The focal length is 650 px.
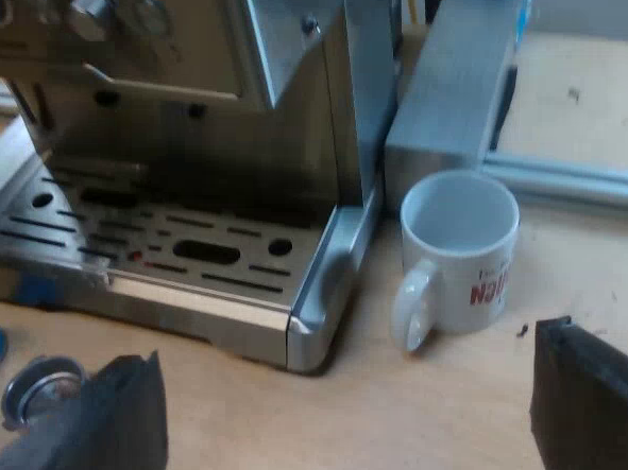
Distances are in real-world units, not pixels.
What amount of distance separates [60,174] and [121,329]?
157 mm

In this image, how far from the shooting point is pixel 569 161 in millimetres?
606

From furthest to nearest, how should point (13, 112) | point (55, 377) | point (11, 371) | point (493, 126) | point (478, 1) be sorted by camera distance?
point (13, 112) > point (478, 1) > point (493, 126) > point (11, 371) > point (55, 377)

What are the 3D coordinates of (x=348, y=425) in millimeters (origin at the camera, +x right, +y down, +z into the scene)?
(24, 135, 459)

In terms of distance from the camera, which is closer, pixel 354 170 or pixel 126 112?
pixel 354 170

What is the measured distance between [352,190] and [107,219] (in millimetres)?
204

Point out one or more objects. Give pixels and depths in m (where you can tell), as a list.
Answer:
- white mug (462, 249)
- holder (41, 387): 0.484 m
- drip tray (170, 255): 0.510 m

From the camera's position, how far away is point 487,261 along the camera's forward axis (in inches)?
17.12

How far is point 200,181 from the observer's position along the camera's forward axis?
56.1 centimetres

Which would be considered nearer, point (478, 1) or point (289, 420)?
point (289, 420)

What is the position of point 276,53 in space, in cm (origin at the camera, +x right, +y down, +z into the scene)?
(-1.8, -9.0, 32.4)

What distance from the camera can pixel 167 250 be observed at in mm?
513

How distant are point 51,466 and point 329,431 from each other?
40.3 centimetres

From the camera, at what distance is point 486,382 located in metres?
0.468

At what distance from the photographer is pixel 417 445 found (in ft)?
1.454

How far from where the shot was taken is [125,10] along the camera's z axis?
31.2 centimetres

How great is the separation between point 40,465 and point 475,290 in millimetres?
409

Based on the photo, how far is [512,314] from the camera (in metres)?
0.504
